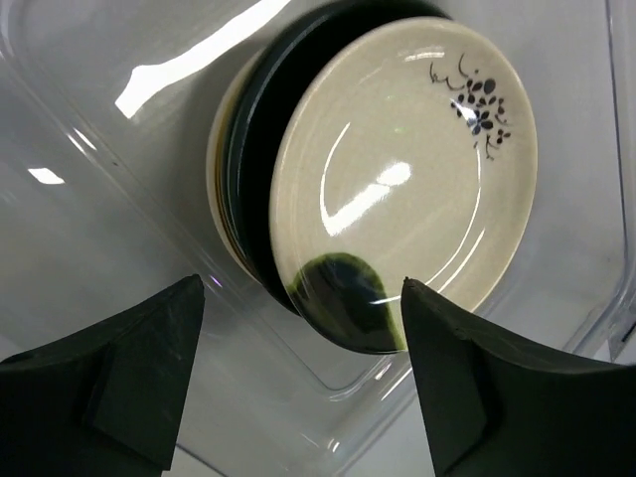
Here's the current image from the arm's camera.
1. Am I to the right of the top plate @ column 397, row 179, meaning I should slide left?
No
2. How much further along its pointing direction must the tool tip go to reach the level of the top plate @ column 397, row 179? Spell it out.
Fifty-five millimetres
